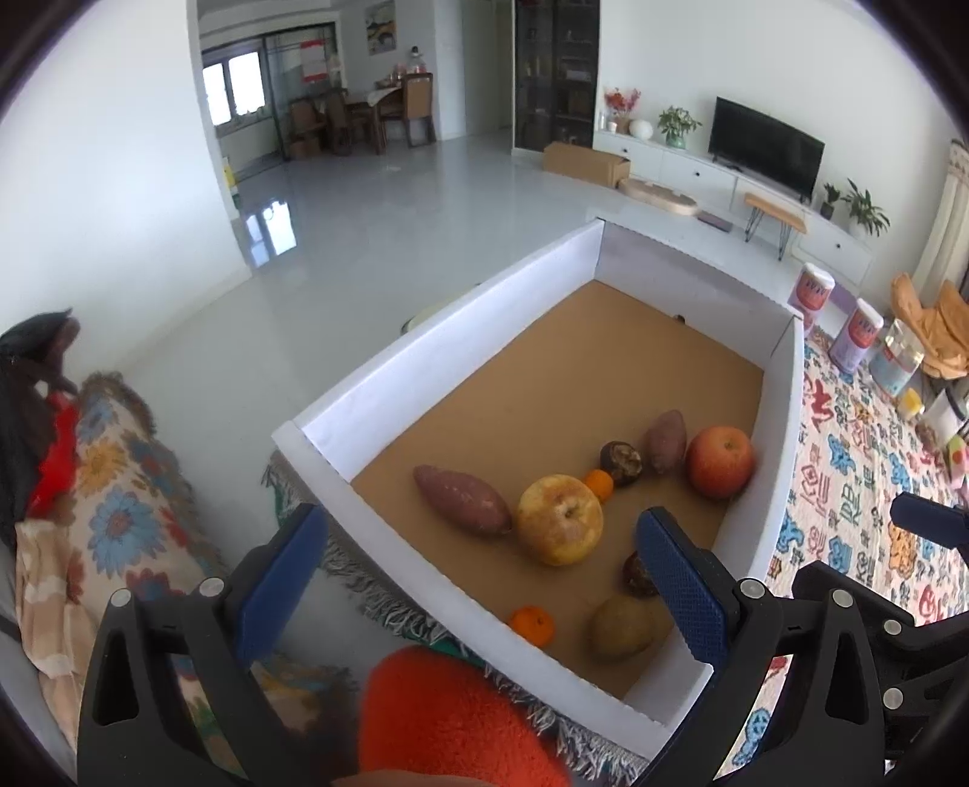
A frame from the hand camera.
### Grasp planning: width of the sweet potato near column 462, row 498 in metres? Just the number.
0.040

### In terms of distance to the camera, which is greater: the sweet potato near column 462, row 498 or the small orange near column 533, row 624?
sweet potato

### For this image, determine the depth of the long white box. Report lengths in metres. Just the number.
0.329

